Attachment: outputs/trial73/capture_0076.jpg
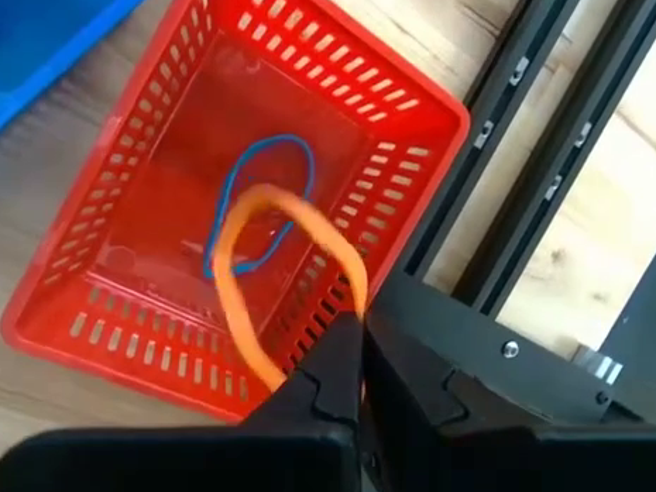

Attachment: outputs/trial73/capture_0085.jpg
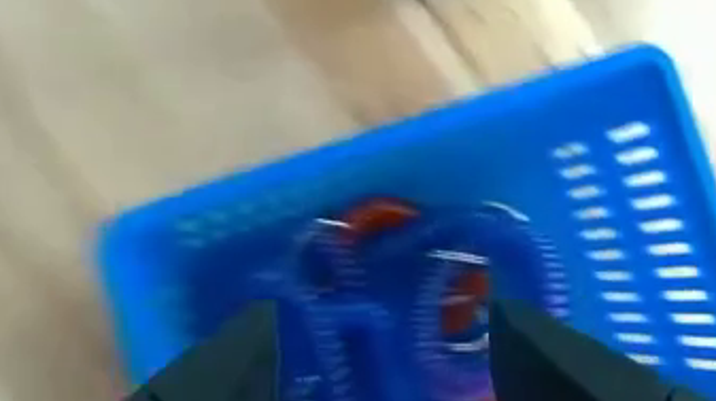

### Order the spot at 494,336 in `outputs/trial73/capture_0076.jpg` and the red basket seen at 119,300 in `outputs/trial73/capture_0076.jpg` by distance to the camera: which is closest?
red basket seen at 119,300 in `outputs/trial73/capture_0076.jpg`

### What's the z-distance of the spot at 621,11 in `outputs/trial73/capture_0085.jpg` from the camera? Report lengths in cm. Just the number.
24.8

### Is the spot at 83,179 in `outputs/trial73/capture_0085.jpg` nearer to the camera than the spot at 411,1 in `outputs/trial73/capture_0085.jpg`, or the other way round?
spot at 83,179 in `outputs/trial73/capture_0085.jpg`

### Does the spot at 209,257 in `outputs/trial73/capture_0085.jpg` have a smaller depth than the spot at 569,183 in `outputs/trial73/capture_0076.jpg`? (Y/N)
Y

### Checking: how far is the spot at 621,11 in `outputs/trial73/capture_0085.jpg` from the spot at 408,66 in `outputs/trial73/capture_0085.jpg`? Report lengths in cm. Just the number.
8.3

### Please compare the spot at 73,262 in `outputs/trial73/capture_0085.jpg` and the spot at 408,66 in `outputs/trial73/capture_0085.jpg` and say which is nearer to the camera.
spot at 73,262 in `outputs/trial73/capture_0085.jpg`

